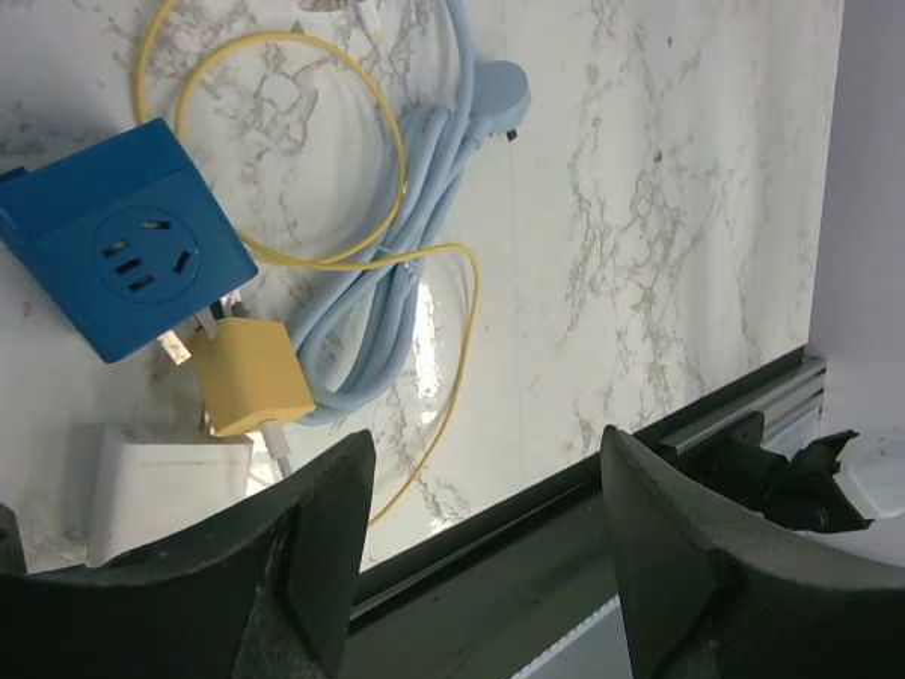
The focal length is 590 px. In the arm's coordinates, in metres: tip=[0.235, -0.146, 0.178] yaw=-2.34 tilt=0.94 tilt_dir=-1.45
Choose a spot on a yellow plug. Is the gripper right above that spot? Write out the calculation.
Yellow plug: at (255, 374)
Going straight down, the gripper lands at: (278, 362)
Offset right in the image ≈ -0.011 m
Offset up in the image ≈ -0.003 m
Image right, in the arm's axes = (cos(yaw), sin(yaw)) = (cos(-2.34), sin(-2.34)) = (-0.696, -0.718)
Image up, in the arm's axes = (-sin(yaw), cos(yaw)) = (0.718, -0.696)
Move = offset right · image right + offset up · image up = -0.011 · (-0.696, -0.718) + (-0.003) · (0.718, -0.696) = (0.006, 0.010) m
Target = tip + move = (0.235, -0.146) + (0.006, 0.010) = (0.241, -0.136) m
Length of the move = √(0.006² + 0.010²) = 0.012 m
Lined up (within 0.02 m)? 0.012 < 0.02, so yes
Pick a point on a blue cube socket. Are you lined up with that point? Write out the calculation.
Blue cube socket: at (130, 233)
Going straight down, the gripper lands at: (278, 362)
Offset right in the image ≈ -0.054 m
Offset up in the image ≈ 0.052 m
Image right, in the arm's axes = (cos(yaw), sin(yaw)) = (cos(-2.34), sin(-2.34)) = (-0.696, -0.718)
Image up, in the arm's axes = (-sin(yaw), cos(yaw)) = (0.718, -0.696)
Move = offset right · image right + offset up · image up = -0.054 · (-0.696, -0.718) + 0.052 · (0.718, -0.696) = (0.075, 0.003) m
Target = tip + move = (0.235, -0.146) + (0.075, 0.003) = (0.310, -0.143) m
Length of the move = √(0.075² + 0.003²) = 0.075 m
Lined up (within 0.02 m)? 0.075 ≥ 0.02, so no
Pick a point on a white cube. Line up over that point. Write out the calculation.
White cube: at (159, 483)
Going straight down, the gripper lands at: (278, 362)
Offset right in the image ≈ -0.049 m
Offset up in the image ≈ -0.043 m
Image right, in the arm's axes = (cos(yaw), sin(yaw)) = (cos(-2.34), sin(-2.34)) = (-0.696, -0.718)
Image up, in the arm's axes = (-sin(yaw), cos(yaw)) = (0.718, -0.696)
Move = offset right · image right + offset up · image up = -0.049 · (-0.696, -0.718) + (-0.043) · (0.718, -0.696) = (0.003, 0.065) m
Target = tip + move = (0.235, -0.146) + (0.003, 0.065) = (0.238, -0.081) m
Length of the move = √(0.003² + 0.065²) = 0.065 m
Lined up before the move (within 0.02 m)? 0.065 ≥ 0.02, so no
